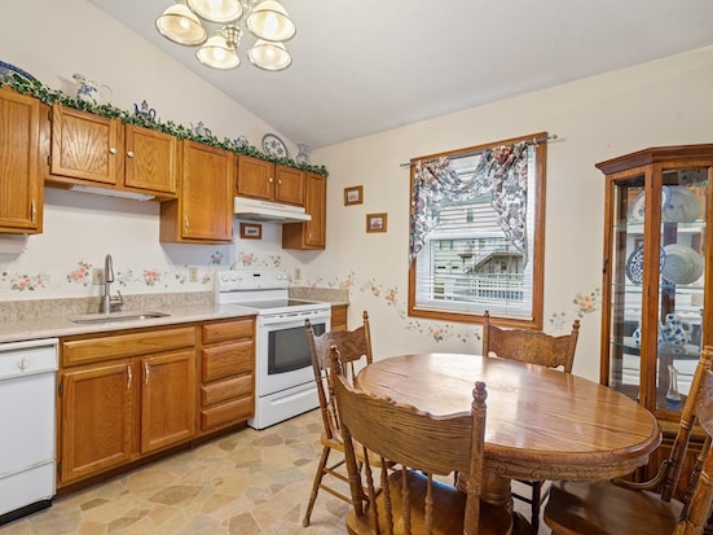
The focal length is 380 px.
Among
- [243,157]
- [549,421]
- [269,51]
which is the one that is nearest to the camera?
[549,421]

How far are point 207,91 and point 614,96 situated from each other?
3.01 meters

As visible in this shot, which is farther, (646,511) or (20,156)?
(20,156)

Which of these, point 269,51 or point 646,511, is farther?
point 269,51

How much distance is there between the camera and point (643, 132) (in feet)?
7.54

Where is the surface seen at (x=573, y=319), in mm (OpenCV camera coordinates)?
(1407, 337, 2510)

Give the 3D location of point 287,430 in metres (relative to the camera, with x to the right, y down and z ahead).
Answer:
(-0.53, 1.25, 2.91)

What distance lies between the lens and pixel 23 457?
183 centimetres

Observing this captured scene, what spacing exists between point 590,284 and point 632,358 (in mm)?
499

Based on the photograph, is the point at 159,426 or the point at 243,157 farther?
the point at 243,157

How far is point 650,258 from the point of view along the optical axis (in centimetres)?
201

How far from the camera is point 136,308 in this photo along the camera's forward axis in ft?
9.25

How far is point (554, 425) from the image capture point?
1.20 metres

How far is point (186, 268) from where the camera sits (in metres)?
3.17

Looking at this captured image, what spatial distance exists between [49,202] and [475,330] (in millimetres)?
3073

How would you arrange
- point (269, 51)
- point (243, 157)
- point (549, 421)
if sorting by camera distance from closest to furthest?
point (549, 421)
point (269, 51)
point (243, 157)

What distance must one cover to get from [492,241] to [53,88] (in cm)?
316

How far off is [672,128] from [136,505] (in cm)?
359

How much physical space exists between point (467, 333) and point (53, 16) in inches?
140

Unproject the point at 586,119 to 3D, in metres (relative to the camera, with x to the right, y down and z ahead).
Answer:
(1.46, -0.94, 2.48)

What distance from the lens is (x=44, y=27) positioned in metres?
2.39

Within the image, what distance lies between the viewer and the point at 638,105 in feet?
7.60

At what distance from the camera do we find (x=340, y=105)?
128 inches
